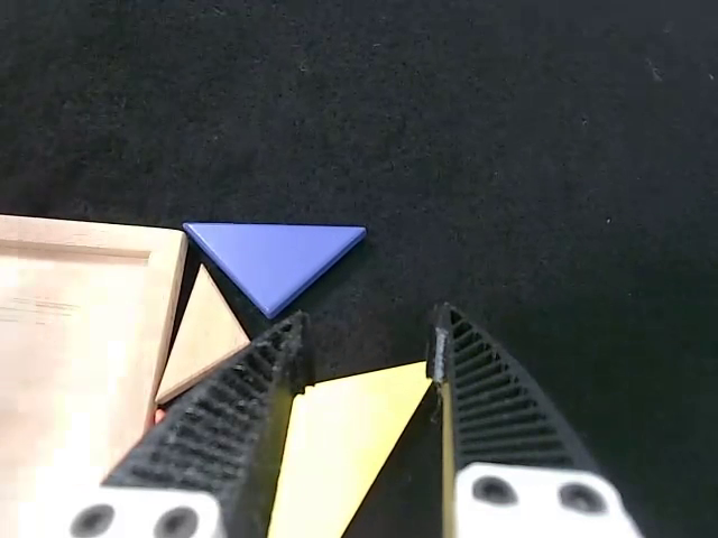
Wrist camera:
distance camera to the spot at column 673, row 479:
7 inches
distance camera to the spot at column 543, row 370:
7 inches
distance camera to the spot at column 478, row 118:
9 inches
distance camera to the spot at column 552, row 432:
4 inches
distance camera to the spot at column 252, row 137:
8 inches
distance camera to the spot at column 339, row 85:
9 inches
